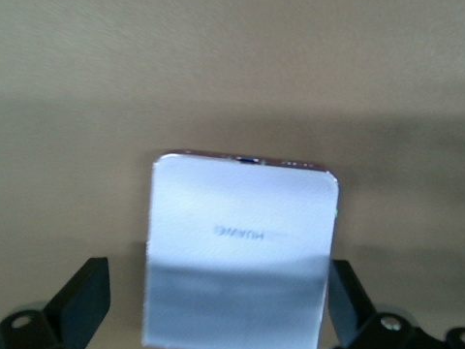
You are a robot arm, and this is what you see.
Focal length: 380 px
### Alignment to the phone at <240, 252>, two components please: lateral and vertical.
Right by 8 mm, up by 11 mm

